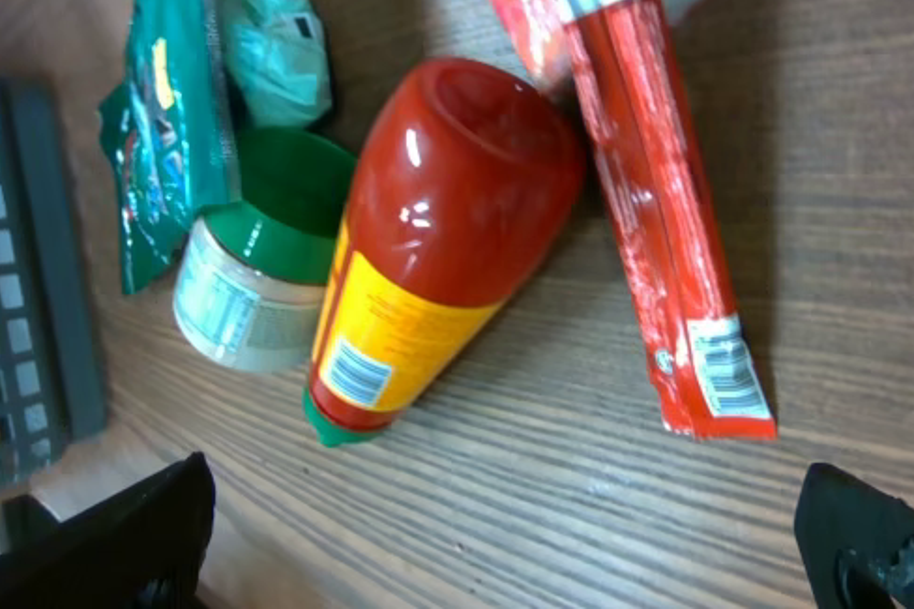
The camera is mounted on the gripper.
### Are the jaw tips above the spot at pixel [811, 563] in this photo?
yes

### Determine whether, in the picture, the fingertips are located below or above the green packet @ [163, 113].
below

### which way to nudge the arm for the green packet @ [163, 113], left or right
left

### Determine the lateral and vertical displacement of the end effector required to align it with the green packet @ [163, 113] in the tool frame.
left 12.3 centimeters, then up 3.3 centimeters

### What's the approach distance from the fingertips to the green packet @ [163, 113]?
14.6 centimeters

